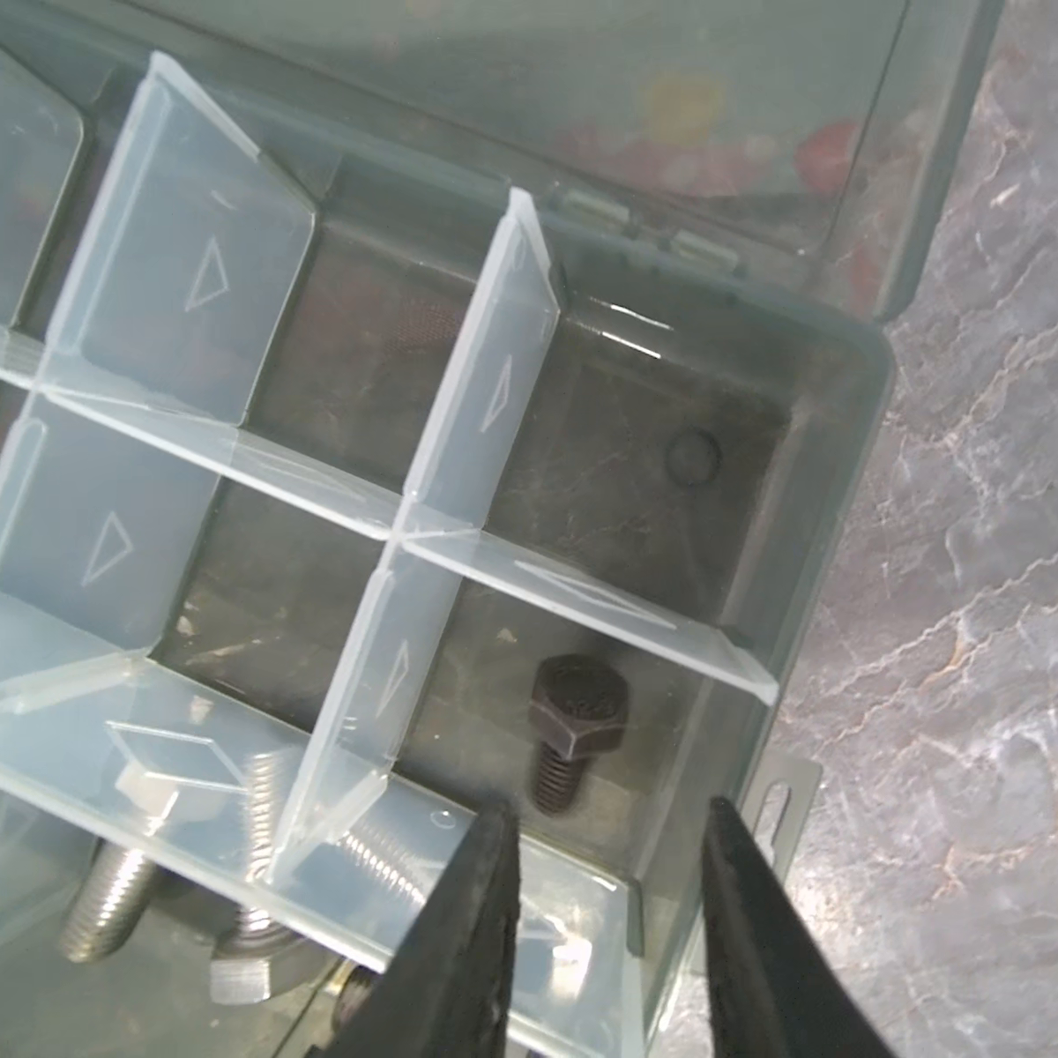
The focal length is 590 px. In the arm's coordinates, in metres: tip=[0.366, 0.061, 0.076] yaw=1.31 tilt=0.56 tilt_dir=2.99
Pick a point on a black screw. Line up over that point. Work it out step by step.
Black screw: at (598, 714)
Where the gripper would land: (617, 745)
Error right in the picture ≈ -0.005 m
Error up in the picture ≈ 0.007 m
Picture right, in the arm's axes = (cos(yaw), sin(yaw)) = (cos(1.31), sin(1.31)) = (0.258, 0.966)
Picture up, in the arm's axes = (-sin(yaw), cos(yaw)) = (-0.966, 0.258)
Move = error right · picture right + error up · picture up = -0.005 · (0.258, 0.966) + 0.007 · (-0.966, 0.258) = (-0.008, -0.003) m
Goal = tip + move = (0.366, 0.061) + (-0.008, -0.003) = (0.358, 0.058) m
Length of the move = √((-0.008)² + (-0.003)²) = 0.009 m
Lined up already (within 0.02 m)? 0.009 < 0.02, so yes
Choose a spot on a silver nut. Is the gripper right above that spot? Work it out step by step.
Silver nut: at (257, 967)
Where the gripper would land: (617, 745)
Error right in the picture ≈ -0.082 m
Error up in the picture ≈ -0.045 m
Picture right, in the arm's axes = (cos(yaw), sin(yaw)) = (cos(1.31), sin(1.31)) = (0.258, 0.966)
Picture up, in the arm's axes = (-sin(yaw), cos(yaw)) = (-0.966, 0.258)
Move = error right · picture right + error up · picture up = -0.082 · (0.258, 0.966) + (-0.045) · (-0.966, 0.258) = (0.022, -0.091) m
Goal = tip + move = (0.366, 0.061) + (0.022, -0.091) = (0.388, -0.030) m
Length of the move = √(0.022² + (-0.091)²) = 0.094 m
Lined up (within 0.02 m)? 0.094 ≥ 0.02, so no
